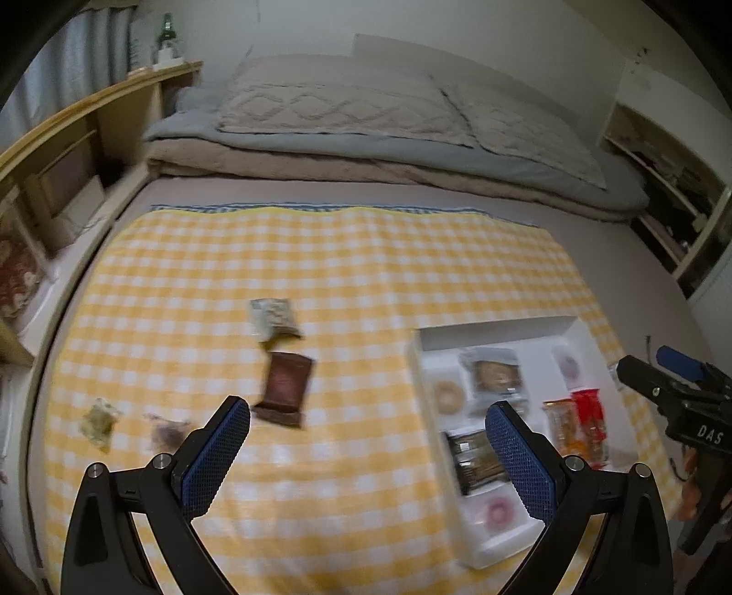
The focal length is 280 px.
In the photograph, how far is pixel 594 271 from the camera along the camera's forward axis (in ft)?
2.004

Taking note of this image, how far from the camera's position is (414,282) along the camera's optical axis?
1.519ft

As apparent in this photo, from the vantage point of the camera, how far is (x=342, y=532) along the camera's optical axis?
238 mm

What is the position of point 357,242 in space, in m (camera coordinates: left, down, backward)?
(0.012, -0.127, -0.501)

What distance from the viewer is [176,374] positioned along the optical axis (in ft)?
0.997

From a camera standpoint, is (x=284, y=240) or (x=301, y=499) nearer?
(x=301, y=499)

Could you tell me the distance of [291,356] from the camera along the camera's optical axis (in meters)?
0.354

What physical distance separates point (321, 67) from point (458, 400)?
0.961 meters

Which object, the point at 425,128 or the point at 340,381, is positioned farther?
the point at 425,128

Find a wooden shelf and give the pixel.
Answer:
[69,151]

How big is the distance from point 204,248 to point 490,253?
0.536 m

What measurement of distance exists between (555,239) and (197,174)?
988mm

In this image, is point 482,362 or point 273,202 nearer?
point 482,362

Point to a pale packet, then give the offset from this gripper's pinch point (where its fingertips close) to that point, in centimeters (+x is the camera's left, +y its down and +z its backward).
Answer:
(275,318), offset (11.7, -3.0, -23.8)

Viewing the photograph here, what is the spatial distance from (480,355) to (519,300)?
18.1 centimetres

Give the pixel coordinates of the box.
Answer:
(423, 348)

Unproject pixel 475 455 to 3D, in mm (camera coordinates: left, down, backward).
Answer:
(-127, 161, -292)

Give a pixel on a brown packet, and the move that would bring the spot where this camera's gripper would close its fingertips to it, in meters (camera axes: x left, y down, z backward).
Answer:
(286, 387), offset (0.092, 0.050, -0.196)

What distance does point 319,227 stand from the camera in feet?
1.694

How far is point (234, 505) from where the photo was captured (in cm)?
23.3

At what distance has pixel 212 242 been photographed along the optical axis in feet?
1.478
